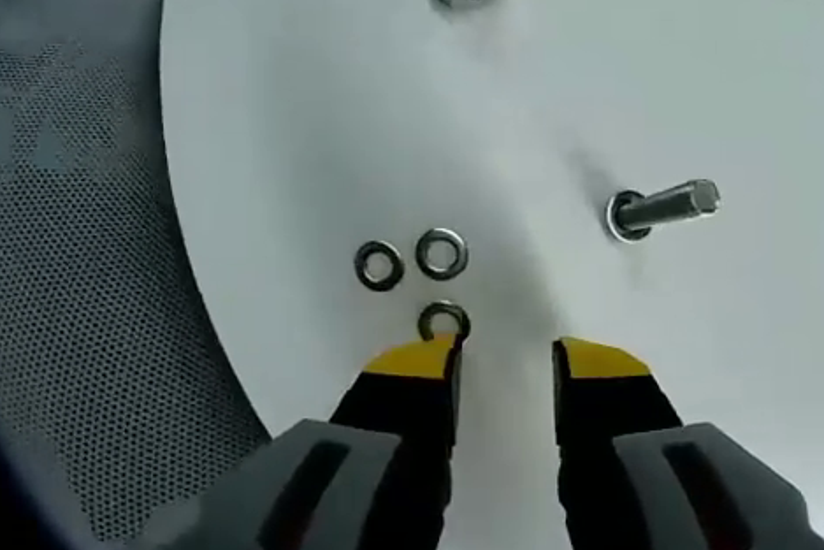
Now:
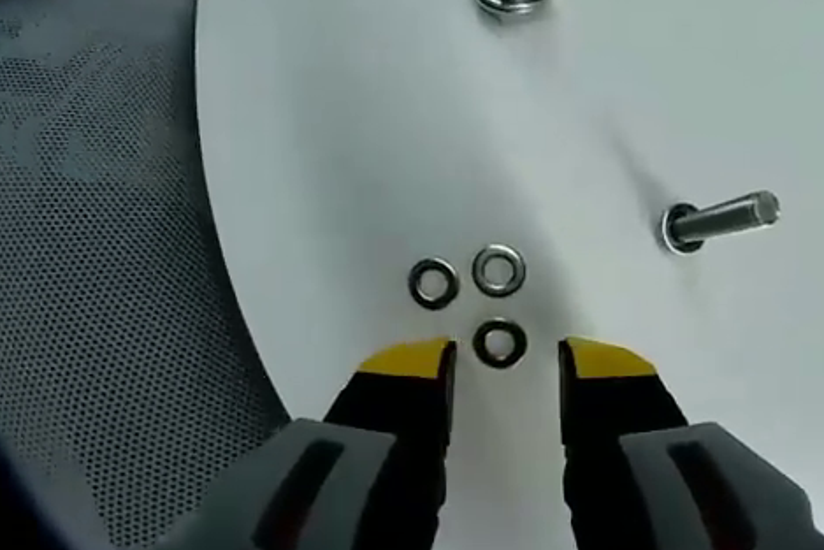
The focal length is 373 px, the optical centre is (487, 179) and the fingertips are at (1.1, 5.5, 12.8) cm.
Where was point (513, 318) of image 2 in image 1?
[457, 301]
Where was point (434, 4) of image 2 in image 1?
out of view
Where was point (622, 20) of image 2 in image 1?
[576, 7]
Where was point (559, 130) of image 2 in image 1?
[506, 116]
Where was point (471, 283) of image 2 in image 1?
[415, 266]
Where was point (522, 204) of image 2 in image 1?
[473, 190]
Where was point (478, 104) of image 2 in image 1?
[426, 89]
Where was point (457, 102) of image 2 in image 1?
[405, 87]
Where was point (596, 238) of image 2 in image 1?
[541, 223]
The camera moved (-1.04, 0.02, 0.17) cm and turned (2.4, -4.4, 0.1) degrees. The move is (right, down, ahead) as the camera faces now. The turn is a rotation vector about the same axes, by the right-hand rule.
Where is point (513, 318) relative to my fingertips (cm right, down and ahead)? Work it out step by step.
Match in image 1: (457, 301)
Lens distortion: too large to triangulate
Estimated depth ≈ 13.2 cm
Right of the camera ≈ 1.0 cm
Down from the camera ≈ 5.2 cm
Offset = (right, down, depth) − fingertips = (1.0, 5.2, 13.2) − (1.1, 5.5, 12.8) = (-0.1, -0.3, 0.4) cm
Would closing now pinch that exact spot? yes
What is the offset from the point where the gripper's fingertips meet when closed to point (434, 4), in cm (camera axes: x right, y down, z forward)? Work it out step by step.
Match in image 1: out of view, so can't triangulate
Estimated depth ≈ 16.6 cm
Right of the camera ≈ -2.6 cm
Down from the camera ≈ -8.5 cm
Offset = (right, down, depth) − fingertips = (-2.6, -8.5, 16.6) − (1.1, 5.5, 12.8) = (-3.7, -14.0, 3.8) cm
Would closing now pinch that exact spot? no
